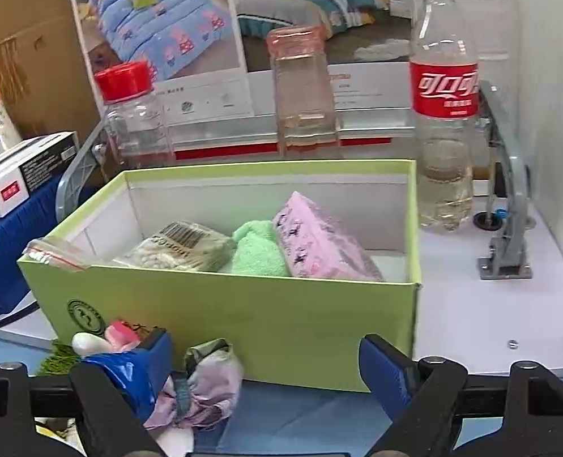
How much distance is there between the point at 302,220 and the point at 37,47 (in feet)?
1.593

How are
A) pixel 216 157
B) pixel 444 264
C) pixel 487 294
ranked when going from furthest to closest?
pixel 216 157, pixel 444 264, pixel 487 294

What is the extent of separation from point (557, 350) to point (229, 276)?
23.5cm

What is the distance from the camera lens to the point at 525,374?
7.8cm

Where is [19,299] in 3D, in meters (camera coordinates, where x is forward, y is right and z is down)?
(0.387, -0.281, 0.076)

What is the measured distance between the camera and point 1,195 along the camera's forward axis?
1.239 feet

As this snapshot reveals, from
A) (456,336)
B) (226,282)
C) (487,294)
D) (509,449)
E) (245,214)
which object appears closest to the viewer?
(509,449)

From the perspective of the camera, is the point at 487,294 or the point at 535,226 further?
the point at 535,226

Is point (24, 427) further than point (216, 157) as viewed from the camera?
No

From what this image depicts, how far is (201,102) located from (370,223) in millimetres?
268

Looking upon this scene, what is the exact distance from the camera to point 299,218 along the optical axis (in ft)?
1.031

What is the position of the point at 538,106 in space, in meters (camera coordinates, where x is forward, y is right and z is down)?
(0.375, 0.272, -0.129)

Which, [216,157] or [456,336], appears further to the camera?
[216,157]

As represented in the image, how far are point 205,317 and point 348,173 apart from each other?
173 millimetres

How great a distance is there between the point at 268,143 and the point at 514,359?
32.1cm

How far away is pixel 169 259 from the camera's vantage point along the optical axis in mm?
337

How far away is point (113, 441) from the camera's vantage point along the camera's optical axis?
0.059 m

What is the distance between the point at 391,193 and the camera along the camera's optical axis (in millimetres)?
344

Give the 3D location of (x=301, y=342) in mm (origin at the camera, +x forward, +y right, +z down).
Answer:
(240, 12, 66)

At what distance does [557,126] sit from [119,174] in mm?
434

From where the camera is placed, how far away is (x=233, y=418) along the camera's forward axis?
0.265m

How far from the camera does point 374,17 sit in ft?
1.388

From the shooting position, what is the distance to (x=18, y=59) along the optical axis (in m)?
0.509
